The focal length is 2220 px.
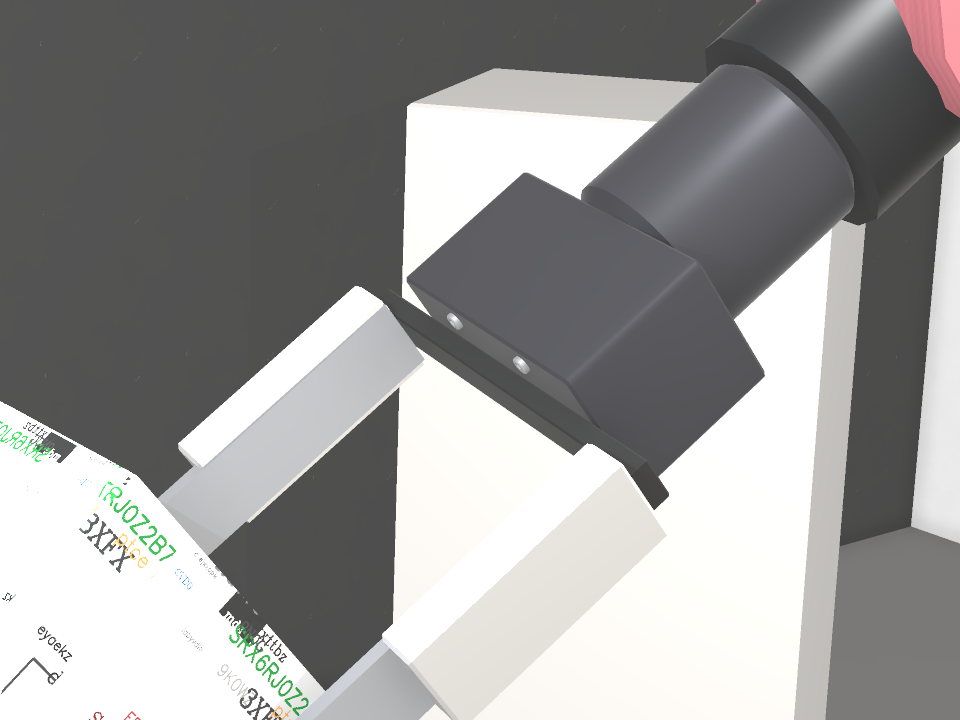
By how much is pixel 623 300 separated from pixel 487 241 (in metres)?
0.06

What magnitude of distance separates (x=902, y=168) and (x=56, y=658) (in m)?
0.25

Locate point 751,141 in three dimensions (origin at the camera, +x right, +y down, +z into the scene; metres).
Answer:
(0.069, -0.056, 0.568)

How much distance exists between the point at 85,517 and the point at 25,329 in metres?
2.77

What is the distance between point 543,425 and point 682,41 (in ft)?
11.21

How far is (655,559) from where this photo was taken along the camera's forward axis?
258.7cm

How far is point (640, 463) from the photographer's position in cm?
52.3

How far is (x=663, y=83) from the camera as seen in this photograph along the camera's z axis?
278.4 centimetres

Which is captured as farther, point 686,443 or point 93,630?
point 686,443

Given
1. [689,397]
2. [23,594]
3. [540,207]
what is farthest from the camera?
[540,207]

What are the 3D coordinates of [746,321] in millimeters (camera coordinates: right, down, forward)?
(299, -43, 2489)

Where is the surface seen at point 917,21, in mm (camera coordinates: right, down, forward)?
(111, -86, 565)

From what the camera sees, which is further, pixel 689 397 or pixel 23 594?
pixel 689 397

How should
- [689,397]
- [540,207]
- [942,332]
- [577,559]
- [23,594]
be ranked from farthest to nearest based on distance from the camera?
[942,332] → [540,207] → [689,397] → [577,559] → [23,594]

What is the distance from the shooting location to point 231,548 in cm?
351.8

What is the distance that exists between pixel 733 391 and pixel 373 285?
3036 millimetres

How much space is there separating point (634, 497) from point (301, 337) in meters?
0.14

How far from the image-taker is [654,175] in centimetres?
56.9

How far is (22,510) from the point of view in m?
0.49

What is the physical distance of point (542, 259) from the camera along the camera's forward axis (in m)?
0.57

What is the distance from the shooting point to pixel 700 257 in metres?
0.56

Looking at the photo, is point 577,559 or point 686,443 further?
point 686,443

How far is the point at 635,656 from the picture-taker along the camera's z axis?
2.62 m
